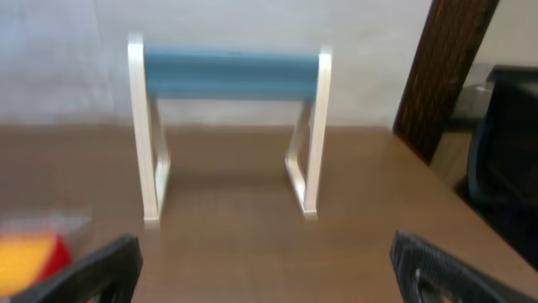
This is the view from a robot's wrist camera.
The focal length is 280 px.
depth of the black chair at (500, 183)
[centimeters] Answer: roughly 80.1 cm
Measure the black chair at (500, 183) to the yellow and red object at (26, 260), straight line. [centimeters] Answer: roughly 108.6 cm
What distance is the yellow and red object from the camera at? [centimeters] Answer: roughly 34.1 cm
